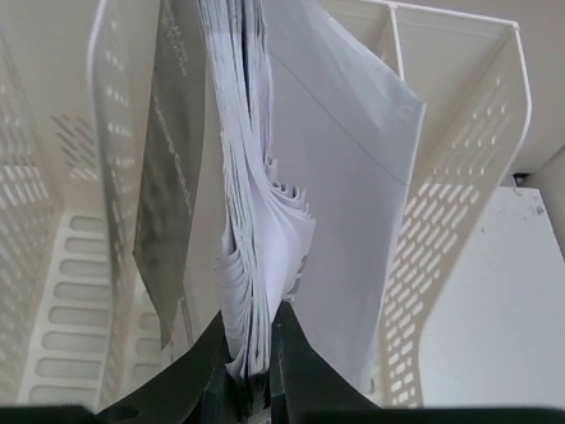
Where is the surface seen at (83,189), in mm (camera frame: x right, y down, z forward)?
(-182, -20, 463)

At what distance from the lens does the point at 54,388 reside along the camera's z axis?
40.6 cm

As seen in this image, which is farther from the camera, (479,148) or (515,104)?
(479,148)

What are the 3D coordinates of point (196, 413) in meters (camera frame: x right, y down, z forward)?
(-0.012, 0.029, 0.070)

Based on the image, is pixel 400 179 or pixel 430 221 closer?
pixel 400 179

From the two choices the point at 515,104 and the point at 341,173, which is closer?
the point at 341,173

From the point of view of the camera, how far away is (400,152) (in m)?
0.171

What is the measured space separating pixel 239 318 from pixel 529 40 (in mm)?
447

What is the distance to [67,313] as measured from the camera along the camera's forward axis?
1.445ft

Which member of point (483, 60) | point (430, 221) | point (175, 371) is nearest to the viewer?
point (175, 371)

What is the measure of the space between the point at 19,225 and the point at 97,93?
0.177 m

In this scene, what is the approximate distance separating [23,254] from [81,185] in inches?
3.57

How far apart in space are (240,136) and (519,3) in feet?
1.286

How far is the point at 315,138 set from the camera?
16.1 centimetres

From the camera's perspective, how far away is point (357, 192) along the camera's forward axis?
6.64 inches

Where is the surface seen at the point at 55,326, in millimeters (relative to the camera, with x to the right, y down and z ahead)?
(-198, 100, 430)

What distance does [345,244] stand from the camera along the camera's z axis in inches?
6.72

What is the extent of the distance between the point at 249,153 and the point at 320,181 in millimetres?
45

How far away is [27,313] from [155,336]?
107mm

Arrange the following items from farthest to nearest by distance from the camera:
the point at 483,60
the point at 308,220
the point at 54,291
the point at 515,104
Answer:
1. the point at 54,291
2. the point at 483,60
3. the point at 515,104
4. the point at 308,220

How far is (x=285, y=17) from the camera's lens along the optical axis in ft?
0.495

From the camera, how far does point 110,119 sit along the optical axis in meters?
0.274

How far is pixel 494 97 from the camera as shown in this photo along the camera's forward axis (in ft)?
1.079
